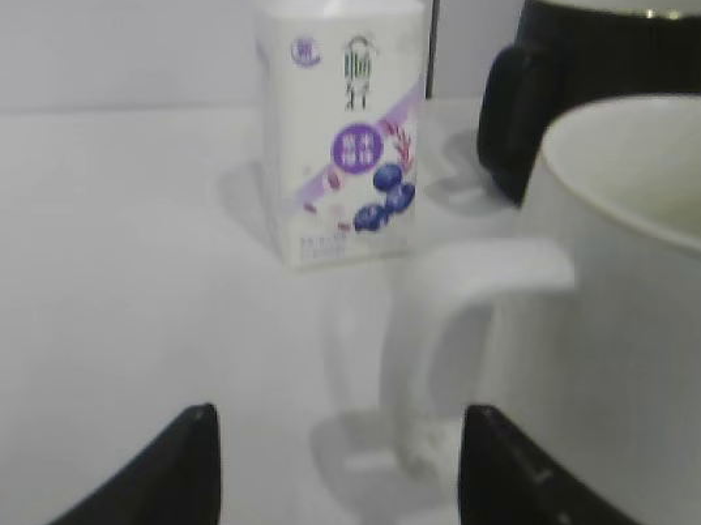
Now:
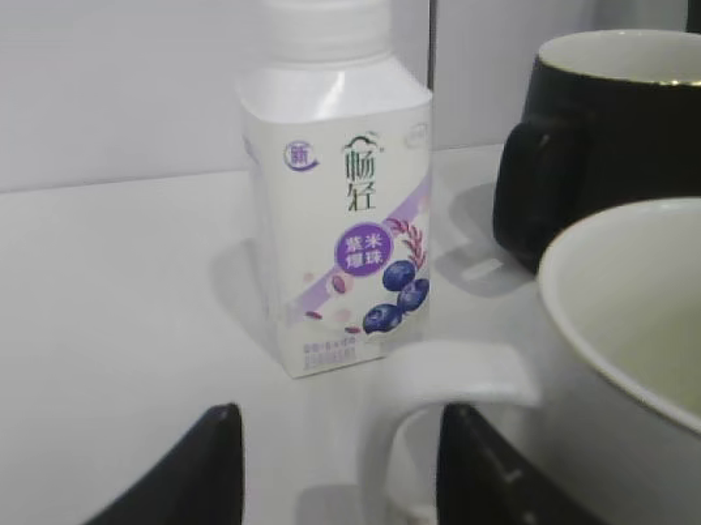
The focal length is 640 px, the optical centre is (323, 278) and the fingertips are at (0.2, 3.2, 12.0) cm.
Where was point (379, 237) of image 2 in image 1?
[371, 137]
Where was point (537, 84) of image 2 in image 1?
[527, 16]
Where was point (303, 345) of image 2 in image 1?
[300, 238]
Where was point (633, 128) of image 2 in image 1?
[609, 56]
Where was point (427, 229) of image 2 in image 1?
[415, 136]
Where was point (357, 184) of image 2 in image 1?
[354, 84]
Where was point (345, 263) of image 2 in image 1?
[340, 160]
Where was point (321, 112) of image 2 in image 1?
[327, 9]
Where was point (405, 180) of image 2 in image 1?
[397, 85]
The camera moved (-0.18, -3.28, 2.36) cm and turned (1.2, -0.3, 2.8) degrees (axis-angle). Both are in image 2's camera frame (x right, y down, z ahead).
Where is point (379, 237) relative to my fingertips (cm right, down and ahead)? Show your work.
Match in image 1: (371, 137)
Lens distortion: small
Without the rotation = (371, 137) rotated by (-1.2, 0.3, -2.8) degrees = (368, 149)
Shift in y = 149 - 237 = -88 px
Pixels from centre = 149 - 278 = -129 px
Depth = (focal length * move down - pixels from centre * move ahead) / shift = (640 * (-3.28) - (-129) * 2.36) / (-88) = (-2099.2 - (-304.44)) / (-88) = -1794.76 / (-88) = 20.4 cm
Right of the camera = (x - centre x) * depth / focal length = (379 - 323) * 20.4 / 640 = 1.8 cm
Down from the camera = (y - centre y) * depth / focal length = (237 - 278) * 20.4 / 640 = -1.3 cm
Offset = (right, down, depth) - fingertips = (1.8, -1.3, 20.4) - (0.2, 3.2, 12.0) = (1.6, -4.5, 8.4) cm
Between the fingers? no
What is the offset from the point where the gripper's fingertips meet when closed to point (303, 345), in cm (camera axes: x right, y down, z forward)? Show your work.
Match in image 1: (300, 238)
Lens distortion: small
Without the rotation = (300, 238) rotated by (-1.2, 0.3, -2.8) degrees = (302, 253)
Shift in y = 253 - 345 = -92 px
Pixels from centre = 253 - 278 = -25 px
Depth = (focal length * move down - pixels from centre * move ahead) / shift = (640 * (-3.28) - (-25) * 2.36) / (-92) = (-2099.2 - (-59)) / (-92) = -2040.2 / (-92) = 22.2 cm
Right of the camera = (x - centre x) * depth / focal length = (303 - 323) * 22.2 / 640 = -0.7 cm
Down from the camera = (y - centre y) * depth / focal length = (345 - 278) * 22.2 / 640 = 2.3 cm
Offset = (right, down, depth) - fingertips = (-0.7, 2.3, 22.2) - (0.2, 3.2, 12.0) = (-0.9, -0.9, 10.2) cm
Between the fingers? no
